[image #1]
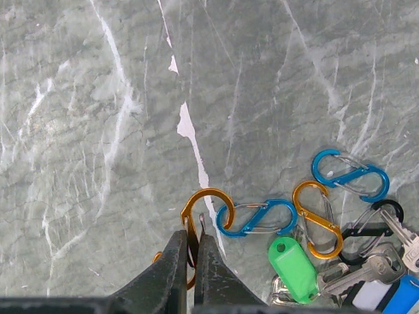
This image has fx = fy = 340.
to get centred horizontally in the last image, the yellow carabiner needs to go left.
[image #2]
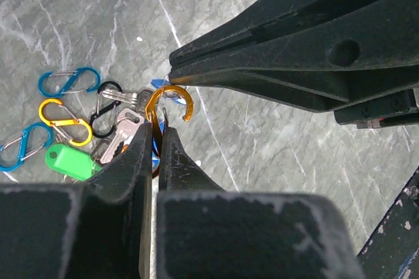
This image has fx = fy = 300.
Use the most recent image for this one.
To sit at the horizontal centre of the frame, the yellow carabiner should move right.
